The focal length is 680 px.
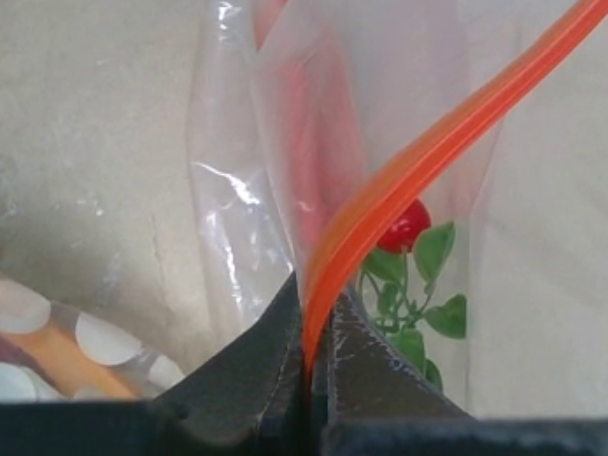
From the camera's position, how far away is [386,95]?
0.34 metres

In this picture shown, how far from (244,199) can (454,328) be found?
0.12 m

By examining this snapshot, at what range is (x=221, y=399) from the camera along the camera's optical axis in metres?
0.08

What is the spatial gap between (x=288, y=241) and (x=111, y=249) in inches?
3.59

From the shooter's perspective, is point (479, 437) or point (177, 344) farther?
point (177, 344)

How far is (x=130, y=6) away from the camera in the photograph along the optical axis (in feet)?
1.16

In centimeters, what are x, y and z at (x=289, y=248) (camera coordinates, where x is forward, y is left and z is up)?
(34.5, 0.6, -0.9)

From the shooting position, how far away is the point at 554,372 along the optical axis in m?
0.34

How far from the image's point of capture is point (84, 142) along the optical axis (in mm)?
357

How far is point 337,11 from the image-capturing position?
0.34 meters

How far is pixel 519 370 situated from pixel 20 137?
0.28 m

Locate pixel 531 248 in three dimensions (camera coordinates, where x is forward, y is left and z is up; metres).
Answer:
(0.339, -0.115, -0.010)

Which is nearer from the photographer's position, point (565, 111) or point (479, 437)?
point (479, 437)

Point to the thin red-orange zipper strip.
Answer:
(489, 116)

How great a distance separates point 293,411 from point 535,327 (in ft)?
0.95

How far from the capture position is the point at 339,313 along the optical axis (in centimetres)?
11.4

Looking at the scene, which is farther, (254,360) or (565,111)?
(565,111)

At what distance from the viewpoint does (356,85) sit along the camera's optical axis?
1.124 ft
